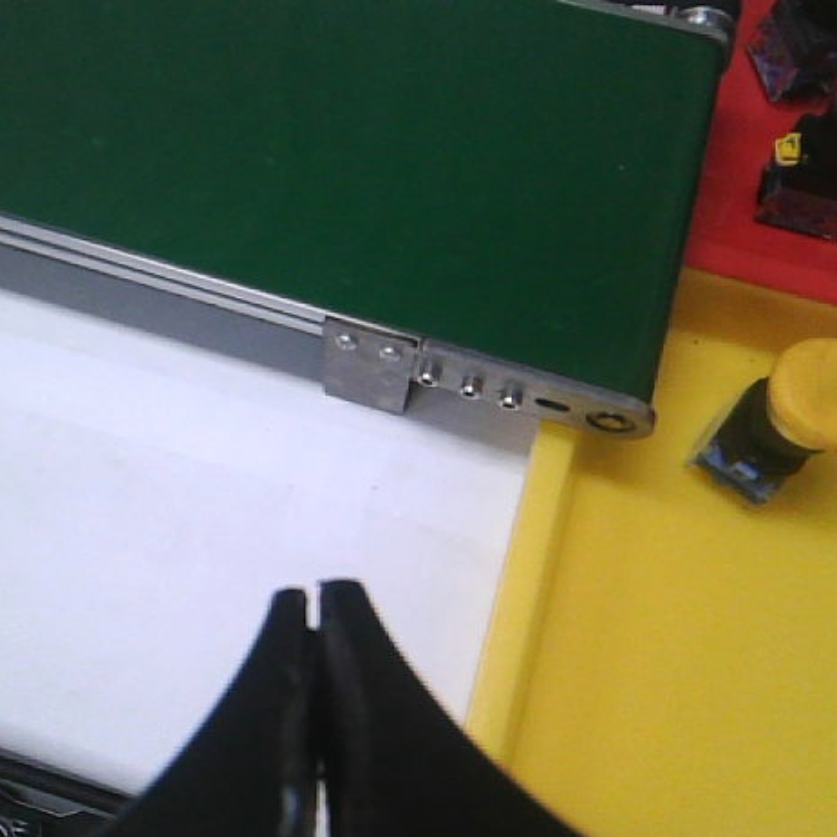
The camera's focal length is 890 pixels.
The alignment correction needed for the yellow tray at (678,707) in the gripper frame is 5 inches to the right and 6 inches down.
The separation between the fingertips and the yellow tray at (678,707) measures 10 inches.
